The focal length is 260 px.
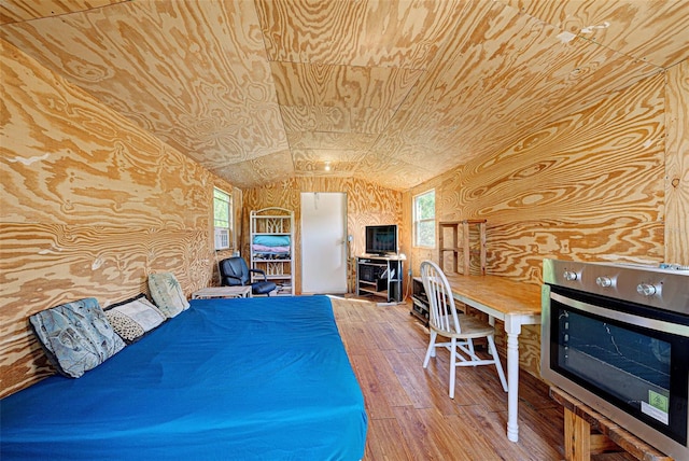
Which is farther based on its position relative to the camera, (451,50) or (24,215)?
(451,50)

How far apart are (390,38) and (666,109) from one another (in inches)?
60.5

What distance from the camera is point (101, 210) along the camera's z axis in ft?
5.79

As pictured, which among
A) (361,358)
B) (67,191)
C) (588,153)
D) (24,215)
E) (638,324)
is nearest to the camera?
(638,324)

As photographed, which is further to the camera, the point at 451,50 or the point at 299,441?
the point at 451,50

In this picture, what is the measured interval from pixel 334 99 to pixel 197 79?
105 cm

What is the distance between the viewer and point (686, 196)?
51.2 inches

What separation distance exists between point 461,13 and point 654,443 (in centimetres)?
201

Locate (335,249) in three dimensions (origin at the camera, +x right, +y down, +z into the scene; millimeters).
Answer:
(-195, 402, 5566)

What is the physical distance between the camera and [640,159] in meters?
1.51

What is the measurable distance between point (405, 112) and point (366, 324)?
8.70 feet

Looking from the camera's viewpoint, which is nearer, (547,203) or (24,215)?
(24,215)

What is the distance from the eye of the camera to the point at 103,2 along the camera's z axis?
1.18 metres

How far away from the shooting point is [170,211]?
2.63 metres

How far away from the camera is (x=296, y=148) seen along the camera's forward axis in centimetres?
358

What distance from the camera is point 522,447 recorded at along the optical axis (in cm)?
152

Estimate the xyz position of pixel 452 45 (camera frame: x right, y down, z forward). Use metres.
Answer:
(0.65, -1.10, 1.56)

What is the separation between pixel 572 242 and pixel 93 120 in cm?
339

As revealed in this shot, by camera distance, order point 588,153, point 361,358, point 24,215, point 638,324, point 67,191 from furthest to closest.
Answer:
point 361,358, point 588,153, point 67,191, point 24,215, point 638,324

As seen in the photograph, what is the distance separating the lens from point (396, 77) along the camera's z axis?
6.34 feet

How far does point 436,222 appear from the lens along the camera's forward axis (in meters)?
4.12

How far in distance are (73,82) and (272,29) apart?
4.01 feet

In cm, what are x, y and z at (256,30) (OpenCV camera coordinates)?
(-50, -114, 149)
